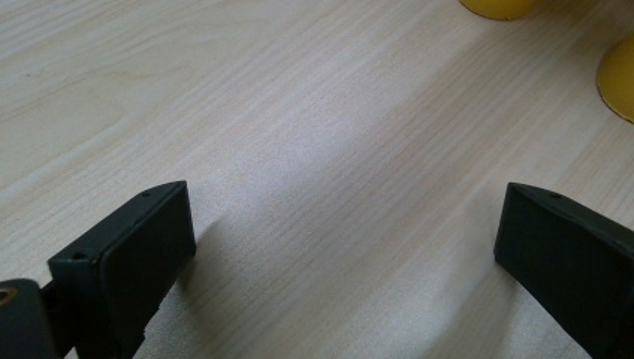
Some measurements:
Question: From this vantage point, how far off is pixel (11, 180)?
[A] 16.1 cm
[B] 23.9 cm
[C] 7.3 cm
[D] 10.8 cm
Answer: D

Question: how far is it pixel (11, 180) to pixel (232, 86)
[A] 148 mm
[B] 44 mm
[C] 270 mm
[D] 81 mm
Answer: D

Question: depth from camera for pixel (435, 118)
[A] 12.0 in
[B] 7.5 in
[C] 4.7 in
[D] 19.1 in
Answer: C

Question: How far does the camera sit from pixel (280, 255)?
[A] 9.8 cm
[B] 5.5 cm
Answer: A

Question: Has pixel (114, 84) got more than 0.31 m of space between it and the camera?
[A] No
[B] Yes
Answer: A

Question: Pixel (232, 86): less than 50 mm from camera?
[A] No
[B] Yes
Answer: A

